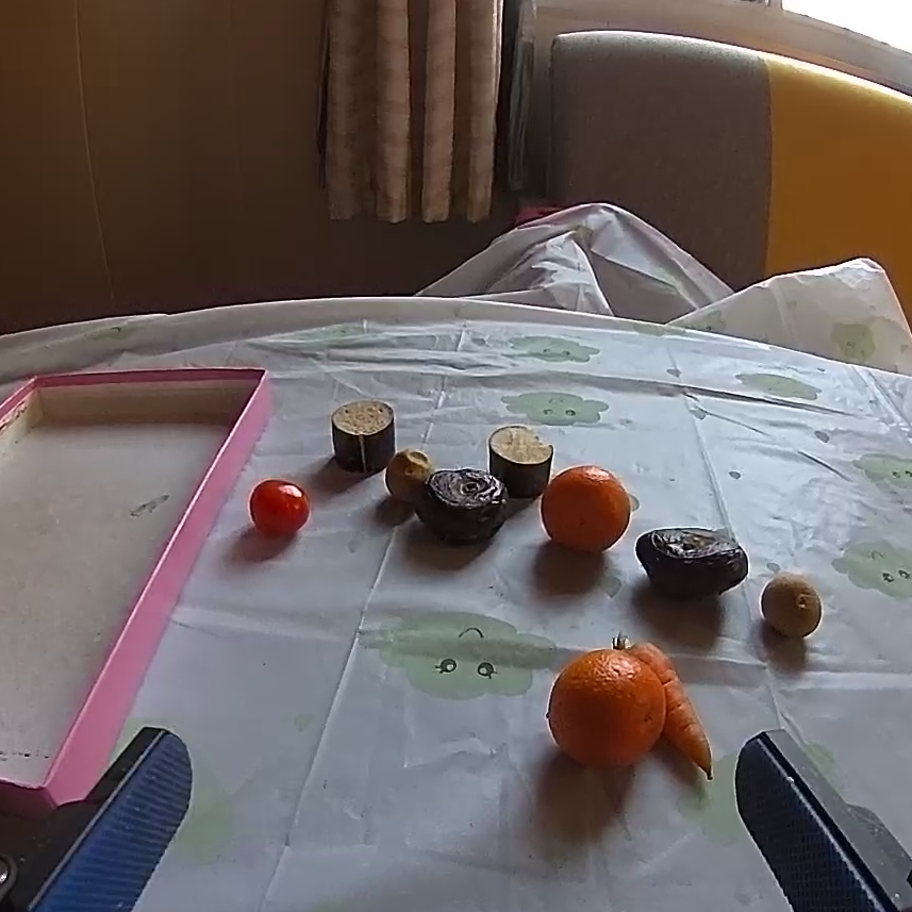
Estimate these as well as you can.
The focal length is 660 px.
To pan the camera from the orange at (x=606, y=698) toward the tomato at (x=281, y=506), which way should it not turn, left or right? Answer: right
If pixels are streamed from the bottom row upward, does the carrot arrive before the tomato at (x=281, y=506)? Answer: yes
Which way should the orange at (x=606, y=698) slide to get farther from the centre of the photo, right or left? Answer: right
Measuring each object's horizontal distance from the right edge of the image, which is farther, the tomato at (x=281, y=506) or the carrot? Answer: the tomato
